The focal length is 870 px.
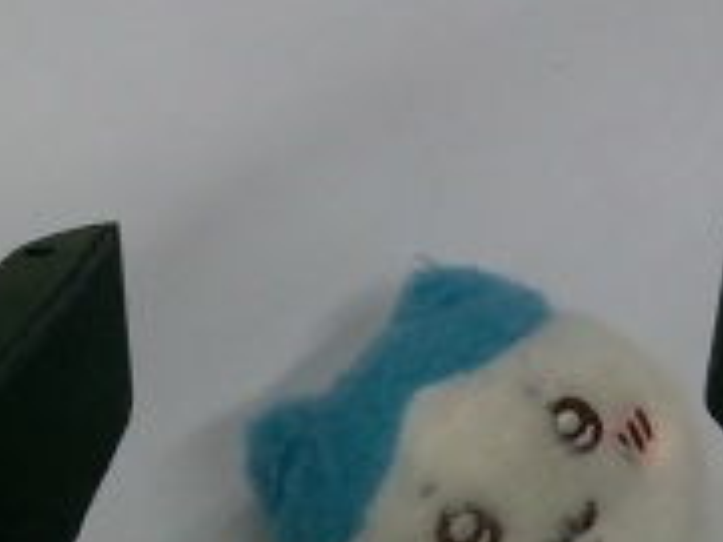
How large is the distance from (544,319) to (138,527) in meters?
0.070

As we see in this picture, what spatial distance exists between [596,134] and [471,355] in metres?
0.078

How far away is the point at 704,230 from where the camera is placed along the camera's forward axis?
0.562 ft

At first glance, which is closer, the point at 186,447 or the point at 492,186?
the point at 186,447

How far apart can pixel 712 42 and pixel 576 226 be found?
0.062 metres

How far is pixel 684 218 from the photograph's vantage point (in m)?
0.172

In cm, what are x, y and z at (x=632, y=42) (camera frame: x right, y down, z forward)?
(6.0, -5.0, 19.1)

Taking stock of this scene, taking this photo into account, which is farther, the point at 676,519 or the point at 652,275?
the point at 652,275

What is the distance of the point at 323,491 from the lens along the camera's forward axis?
0.368 feet

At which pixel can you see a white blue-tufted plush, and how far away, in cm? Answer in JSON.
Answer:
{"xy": [492, 531], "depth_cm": 10.8}

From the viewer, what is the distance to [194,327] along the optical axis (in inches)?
5.92

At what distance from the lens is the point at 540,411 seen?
4.51 inches

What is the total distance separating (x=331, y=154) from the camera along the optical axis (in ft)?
0.554

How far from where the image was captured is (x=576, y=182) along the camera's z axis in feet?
0.566

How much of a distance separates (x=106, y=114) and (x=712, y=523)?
0.432 feet

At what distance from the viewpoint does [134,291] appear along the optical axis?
0.499 ft

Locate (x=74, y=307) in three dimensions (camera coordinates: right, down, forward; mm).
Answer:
(-29, 4, 88)

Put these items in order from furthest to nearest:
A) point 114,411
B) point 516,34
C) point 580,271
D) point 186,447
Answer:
point 516,34 → point 580,271 → point 186,447 → point 114,411
